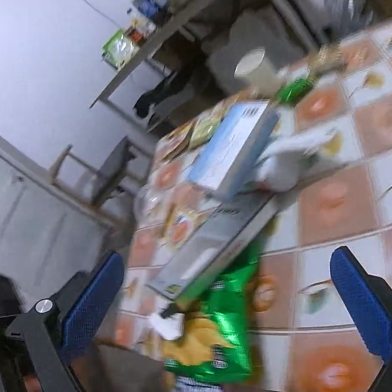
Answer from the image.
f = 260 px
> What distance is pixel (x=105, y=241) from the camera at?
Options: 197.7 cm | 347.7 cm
197.7 cm
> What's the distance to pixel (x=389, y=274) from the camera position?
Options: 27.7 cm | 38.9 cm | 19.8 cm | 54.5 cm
19.8 cm
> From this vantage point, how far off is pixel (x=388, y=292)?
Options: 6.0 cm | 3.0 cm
6.0 cm
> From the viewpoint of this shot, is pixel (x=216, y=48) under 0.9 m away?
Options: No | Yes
No
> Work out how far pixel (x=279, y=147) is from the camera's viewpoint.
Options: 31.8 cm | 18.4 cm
31.8 cm
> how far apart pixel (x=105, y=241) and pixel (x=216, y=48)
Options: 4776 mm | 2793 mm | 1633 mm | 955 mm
1633 mm
